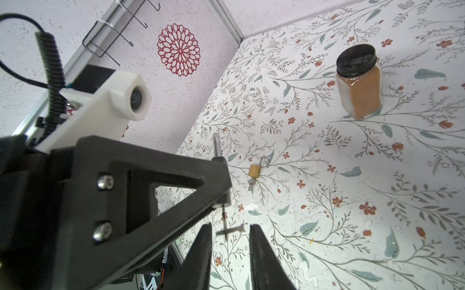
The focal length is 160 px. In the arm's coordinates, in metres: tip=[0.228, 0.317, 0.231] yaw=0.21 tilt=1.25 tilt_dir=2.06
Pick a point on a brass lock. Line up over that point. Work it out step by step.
Brass lock: pixel (254, 170)
Where the gripper would land: (328, 260)
Error right in the image: about -0.089 m
Error up in the image: about 0.156 m
Image right, in the arm's axes = (cos(yaw), sin(yaw)) = (cos(0.21), sin(0.21)) = (0.978, 0.208)
Image up, in the arm's axes = (-sin(yaw), cos(yaw)) = (-0.208, 0.978)
Move = error right * image right + error up * image up = -0.089 * (0.978, 0.208) + 0.156 * (-0.208, 0.978) = (-0.119, 0.134) m
New position = tip + move = (0.228, 0.317) + (-0.119, 0.134) = (0.109, 0.451) m
Distance to move = sqrt((-0.119)^2 + 0.134^2) = 0.179 m
Lined up before the move (within 0.02 m)? 0.179 >= 0.02, so no
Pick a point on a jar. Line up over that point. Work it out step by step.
Jar: pixel (360, 85)
Where the gripper would land: (328, 260)
Error right in the image: about 0.125 m
Error up in the image: about 0.176 m
Image right, in the arm's axes = (cos(yaw), sin(yaw)) = (cos(0.21), sin(0.21)) = (0.978, 0.208)
Image up, in the arm's axes = (-sin(yaw), cos(yaw)) = (-0.208, 0.978)
Move = error right * image right + error up * image up = 0.125 * (0.978, 0.208) + 0.176 * (-0.208, 0.978) = (0.086, 0.198) m
New position = tip + move = (0.228, 0.317) + (0.086, 0.198) = (0.314, 0.515) m
Distance to move = sqrt(0.086^2 + 0.198^2) = 0.216 m
Lined up before the move (within 0.02 m)? 0.216 >= 0.02, so no
